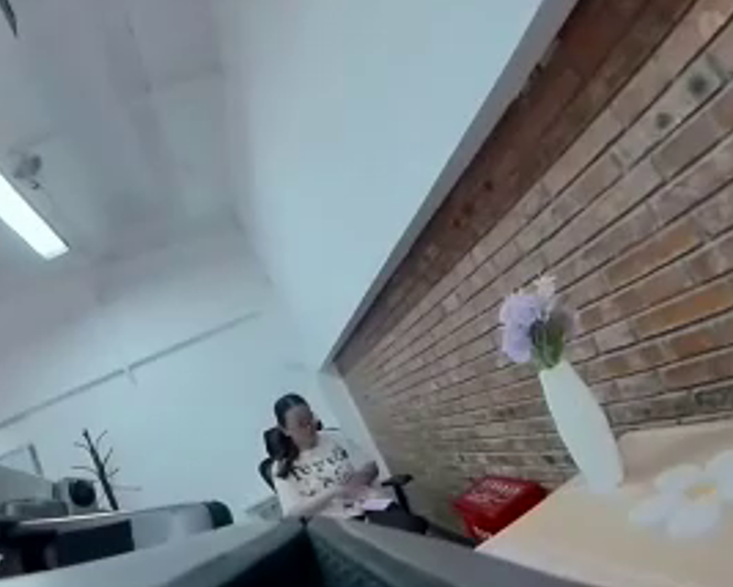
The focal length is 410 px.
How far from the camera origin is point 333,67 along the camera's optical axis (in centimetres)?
119.3

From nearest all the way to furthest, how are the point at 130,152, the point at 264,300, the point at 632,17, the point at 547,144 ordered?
the point at 632,17 < the point at 547,144 < the point at 130,152 < the point at 264,300

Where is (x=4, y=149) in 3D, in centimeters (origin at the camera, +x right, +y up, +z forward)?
(-211.9, 90.8, 185.8)

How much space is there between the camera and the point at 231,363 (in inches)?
129.87

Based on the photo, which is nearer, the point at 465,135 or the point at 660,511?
the point at 660,511

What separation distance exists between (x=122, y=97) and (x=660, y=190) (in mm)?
2671

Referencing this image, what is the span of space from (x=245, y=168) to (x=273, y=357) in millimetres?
1566

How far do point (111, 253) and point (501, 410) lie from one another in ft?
11.650

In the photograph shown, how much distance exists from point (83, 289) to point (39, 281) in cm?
48.6

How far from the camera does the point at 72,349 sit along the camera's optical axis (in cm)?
300.3

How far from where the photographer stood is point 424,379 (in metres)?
1.887

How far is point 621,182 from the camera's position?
0.728 meters

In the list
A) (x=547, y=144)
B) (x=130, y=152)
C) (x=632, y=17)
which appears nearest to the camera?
(x=632, y=17)

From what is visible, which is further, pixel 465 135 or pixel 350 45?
pixel 350 45

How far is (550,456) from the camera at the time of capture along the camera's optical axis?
121.8 cm

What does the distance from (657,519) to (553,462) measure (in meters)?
0.862

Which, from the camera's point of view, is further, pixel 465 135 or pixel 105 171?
pixel 105 171

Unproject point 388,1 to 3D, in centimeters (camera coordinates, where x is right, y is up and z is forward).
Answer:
(6.7, 66.9, 85.5)

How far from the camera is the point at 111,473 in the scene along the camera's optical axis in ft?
8.886

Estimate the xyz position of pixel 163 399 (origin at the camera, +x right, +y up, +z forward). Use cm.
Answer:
(-164.1, -86.2, 304.7)

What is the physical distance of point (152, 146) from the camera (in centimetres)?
260.4

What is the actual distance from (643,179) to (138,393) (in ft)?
11.382

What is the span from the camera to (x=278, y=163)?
6.713 ft
